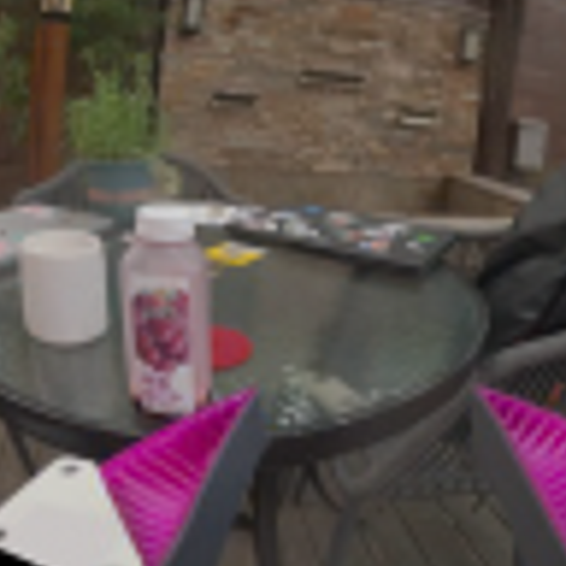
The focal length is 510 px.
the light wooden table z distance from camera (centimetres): no light wooden table in view
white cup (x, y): 67,285
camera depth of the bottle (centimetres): 35
